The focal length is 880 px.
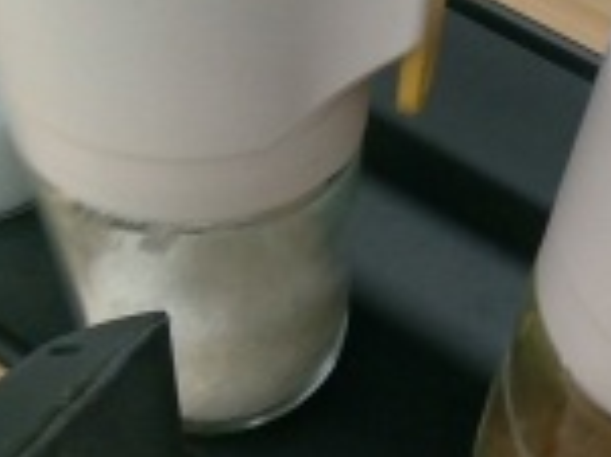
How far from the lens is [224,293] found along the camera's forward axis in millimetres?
170

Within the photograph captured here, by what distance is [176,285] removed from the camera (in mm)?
168

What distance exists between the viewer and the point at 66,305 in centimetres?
23.0

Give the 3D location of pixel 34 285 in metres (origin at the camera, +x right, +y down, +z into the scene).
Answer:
(-0.064, 0.014, 0.233)

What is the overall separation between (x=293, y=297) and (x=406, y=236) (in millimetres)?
70

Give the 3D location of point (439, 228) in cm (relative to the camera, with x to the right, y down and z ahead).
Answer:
(3.7, 0.0, 24.3)

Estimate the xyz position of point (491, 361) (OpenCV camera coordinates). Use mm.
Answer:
(47, 33, 216)

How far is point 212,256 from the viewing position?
0.162 m

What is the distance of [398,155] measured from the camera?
0.260m

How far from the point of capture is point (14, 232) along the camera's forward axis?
24.3 centimetres

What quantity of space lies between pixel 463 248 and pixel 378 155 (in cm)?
4.1

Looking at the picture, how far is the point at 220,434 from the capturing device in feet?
0.672

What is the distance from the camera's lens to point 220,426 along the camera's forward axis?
0.203 meters

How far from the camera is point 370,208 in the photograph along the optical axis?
24.7 cm
